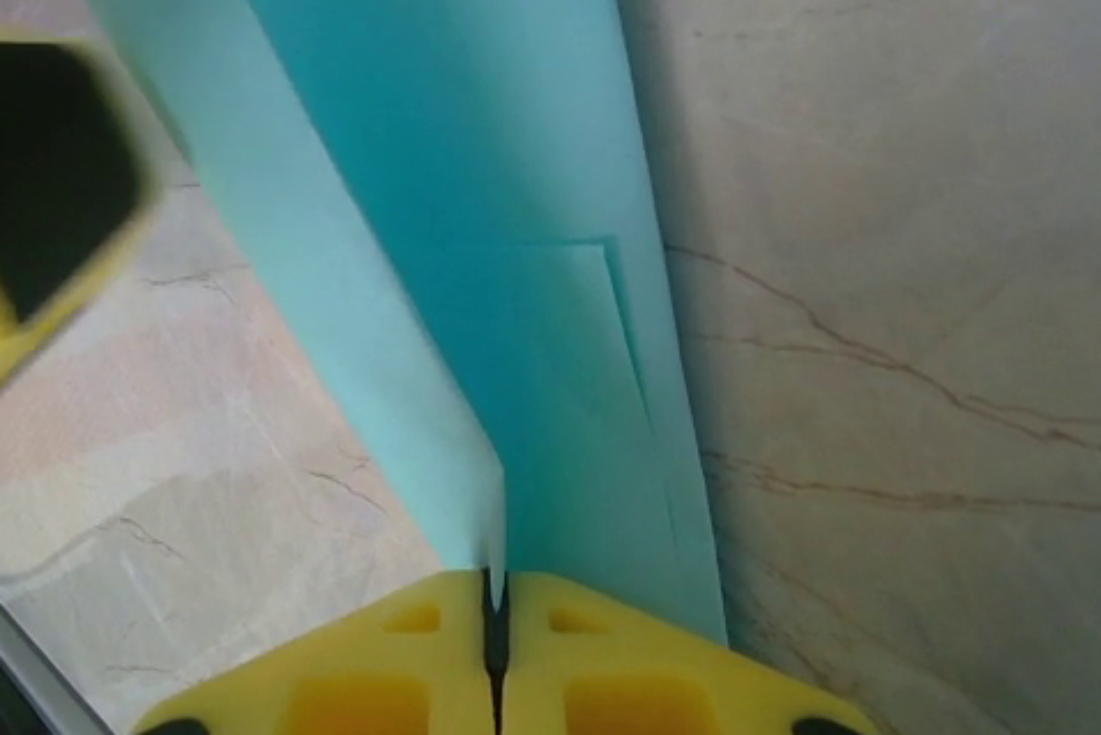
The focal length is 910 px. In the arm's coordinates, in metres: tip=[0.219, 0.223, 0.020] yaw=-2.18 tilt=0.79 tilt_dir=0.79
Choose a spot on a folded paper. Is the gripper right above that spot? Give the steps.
Folded paper: pixel (429, 70)
Going straight down, the gripper lands at: (557, 580)
Offset right in the picture ≈ -0.016 m
Offset up in the picture ≈ 0.053 m
Picture right, in the arm's axes = (cos(yaw), sin(yaw)) = (cos(-2.18), sin(-2.18)) = (-0.572, -0.820)
Picture up, in the arm's axes = (-sin(yaw), cos(yaw)) = (0.820, -0.572)
Move = offset right × picture right + offset up × picture up = -0.016 × (-0.572, -0.820) + 0.053 × (0.820, -0.572) = (0.053, -0.017) m
Target = tip + move = (0.219, 0.223) + (0.053, -0.017) = (0.272, 0.206) m
Length of the move = √(0.053² + (-0.017)²) = 0.056 m
Lined up (within 0.02 m)? 0.056 ≥ 0.02, so no
